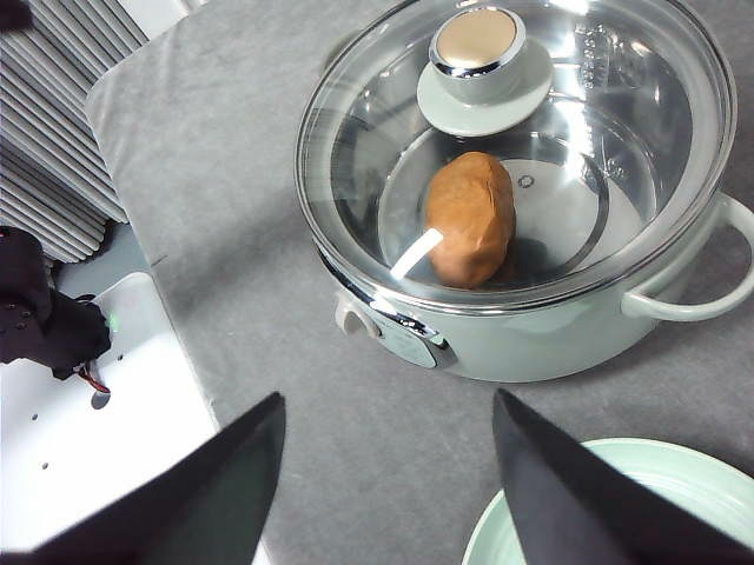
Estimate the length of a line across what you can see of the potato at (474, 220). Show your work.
True span ~ 5.6 cm
Endpoints: (427, 220), (514, 220)
Apparent span = 514 - 427 = 87 px
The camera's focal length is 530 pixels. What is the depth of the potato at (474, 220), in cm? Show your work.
Depth = focal length * true span / apparent span = 530 * 5.6 / 87 = 34.1 cm
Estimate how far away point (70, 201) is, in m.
1.501
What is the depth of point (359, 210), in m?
0.376
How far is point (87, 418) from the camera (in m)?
0.460
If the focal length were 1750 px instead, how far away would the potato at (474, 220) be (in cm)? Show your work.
Depth = focal length * true span / apparent span = 1750 * 5.6 / 87 = 112.6 cm
